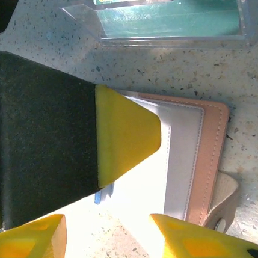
- left/right shift for the strap seen at x=224, y=202: Right: 55 millimeters.
- fingertips to the strap seen at x=224, y=202 along approach axis: 17 millimeters.
